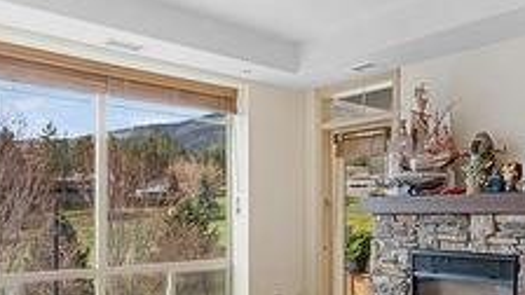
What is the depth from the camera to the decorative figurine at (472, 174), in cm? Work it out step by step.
Edge pixels: (474, 153), (472, 195)
True size parallel to the image plane ~ 28.6 cm
Size in the image = sqrt((474 - 472)**2 + (195 - 153)**2) = 42 px
Focal length ~ 520 px
Distance = focal length * true size / size in the image = 520 * 28.6 / 42 = 354.1 cm
